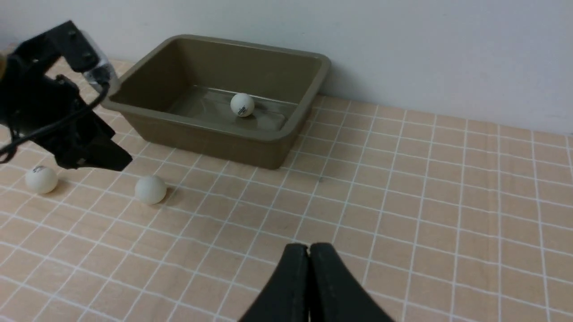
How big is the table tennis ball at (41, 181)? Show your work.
True size ≈ 3.9 cm
Endpoints: (41, 165), (41, 193)
Size in pixels = 193 − 165 = 28 px
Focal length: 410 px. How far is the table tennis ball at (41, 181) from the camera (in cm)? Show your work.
Depth = focal length × true size / size in pixels = 410 × 3.9 / 28 = 57.1 cm
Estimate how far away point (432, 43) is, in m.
0.61
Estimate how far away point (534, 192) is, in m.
0.55
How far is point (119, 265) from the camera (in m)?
0.50
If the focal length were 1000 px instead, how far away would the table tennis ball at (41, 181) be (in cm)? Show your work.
Depth = focal length × true size / size in pixels = 1000 × 3.9 / 28 = 139.3 cm
